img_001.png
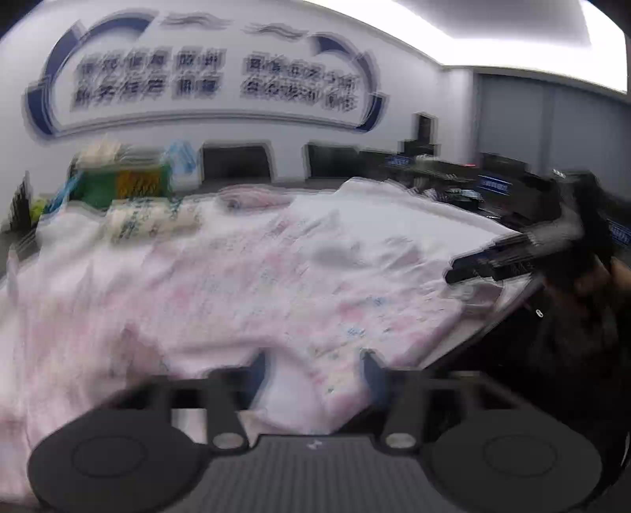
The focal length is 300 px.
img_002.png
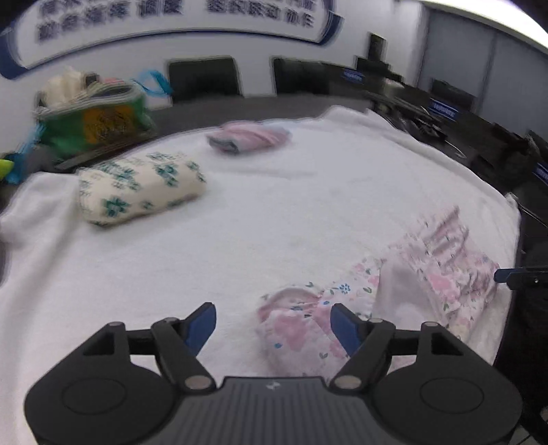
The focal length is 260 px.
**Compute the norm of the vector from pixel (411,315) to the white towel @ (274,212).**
Approx. 8.4 inches

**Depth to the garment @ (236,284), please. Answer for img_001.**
Approx. 12.2 inches

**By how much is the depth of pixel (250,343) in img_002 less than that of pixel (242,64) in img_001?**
75.8 inches

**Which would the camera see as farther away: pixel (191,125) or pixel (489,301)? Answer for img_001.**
Pixel (191,125)

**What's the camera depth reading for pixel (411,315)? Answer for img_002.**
Approx. 7.5 inches

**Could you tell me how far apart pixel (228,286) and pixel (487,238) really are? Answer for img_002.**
Approx. 18.6 inches

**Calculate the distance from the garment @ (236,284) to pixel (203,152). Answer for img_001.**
Approx. 64.5 inches

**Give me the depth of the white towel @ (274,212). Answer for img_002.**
Approx. 13.2 inches

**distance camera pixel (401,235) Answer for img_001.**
Approx. 21.1 inches

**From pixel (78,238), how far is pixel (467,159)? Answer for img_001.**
Approx. 184.1 inches

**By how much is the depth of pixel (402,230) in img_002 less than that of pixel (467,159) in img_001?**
133.0 inches

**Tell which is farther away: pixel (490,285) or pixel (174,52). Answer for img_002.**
Pixel (174,52)

